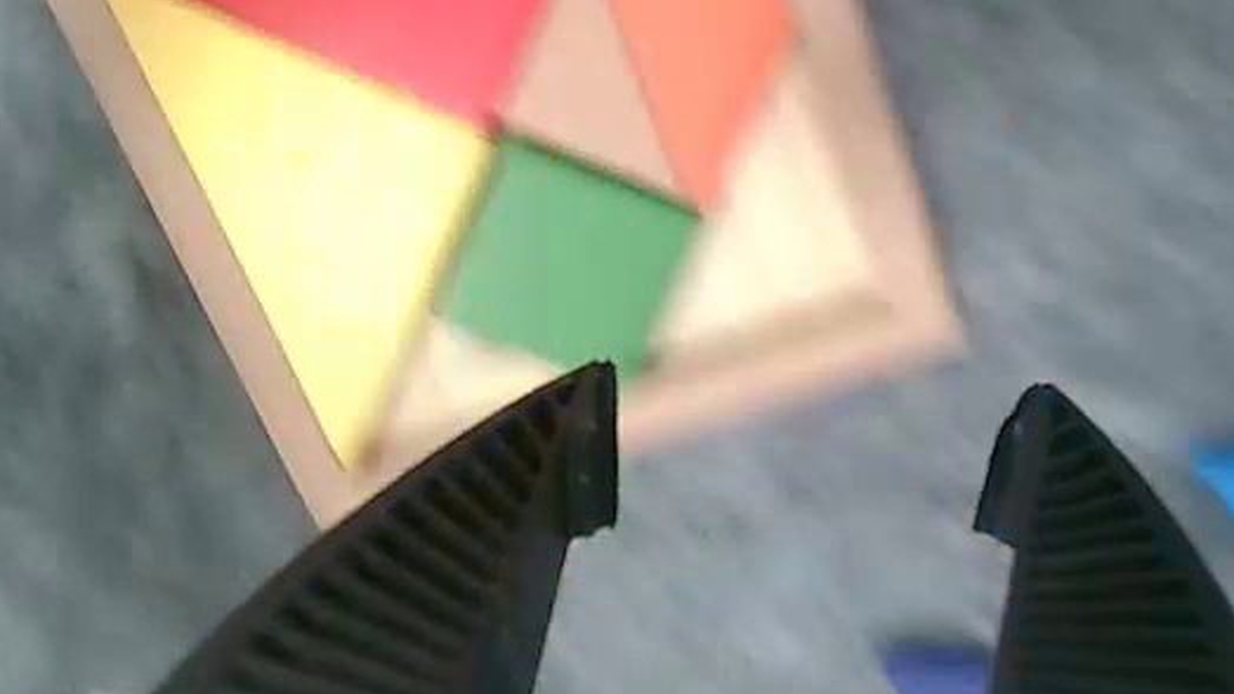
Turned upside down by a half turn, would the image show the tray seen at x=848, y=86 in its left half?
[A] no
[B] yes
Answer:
[B] yes
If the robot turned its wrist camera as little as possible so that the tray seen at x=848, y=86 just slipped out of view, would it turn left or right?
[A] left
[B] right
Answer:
[A] left
